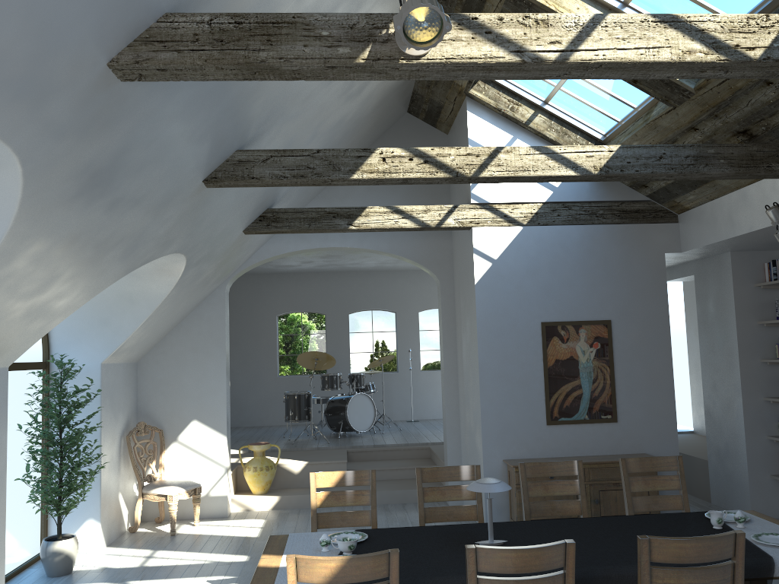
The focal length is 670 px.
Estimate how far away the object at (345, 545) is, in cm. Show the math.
Edge pixels: (332, 539), (358, 539)
True size ≈ 13.6 cm
Size in pixels = 358 - 332 = 26 px
Depth = focal length * true size / size in pixels = 670 * 13.6 / 26 = 350.5 cm
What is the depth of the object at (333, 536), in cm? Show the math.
Edge pixels: (329, 537), (368, 536)
True size ≈ 22.8 cm
Size in pixels = sqrt((368 - 329)^2 + (537 - 536)^2) = 39 px
Depth = focal length * true size / size in pixels = 670 * 22.8 / 39 = 391.7 cm
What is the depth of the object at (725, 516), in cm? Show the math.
Edge pixels: (705, 516), (749, 517)
True size ≈ 27.1 cm
Size in pixels = sqrt((749 - 705)^2 + (517 - 516)^2) = 44 px
Depth = focal length * true size / size in pixels = 670 * 27.1 / 44 = 412.7 cm
